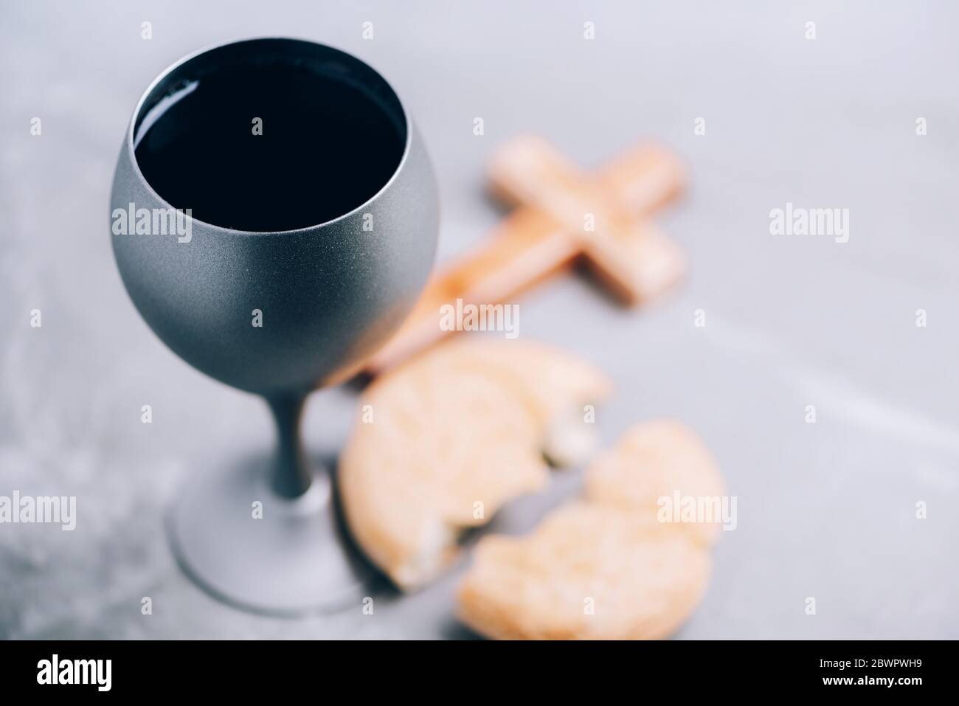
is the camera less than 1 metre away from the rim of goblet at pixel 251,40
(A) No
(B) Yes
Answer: (B)
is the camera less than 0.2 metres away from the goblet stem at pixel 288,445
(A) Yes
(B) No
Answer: (B)
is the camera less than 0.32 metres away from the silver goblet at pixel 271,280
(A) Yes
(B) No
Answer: (B)
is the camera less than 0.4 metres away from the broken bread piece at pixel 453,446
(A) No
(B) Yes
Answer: (A)
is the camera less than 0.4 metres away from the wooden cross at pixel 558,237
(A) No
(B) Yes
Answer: (A)
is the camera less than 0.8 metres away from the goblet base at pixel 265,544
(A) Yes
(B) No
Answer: (A)
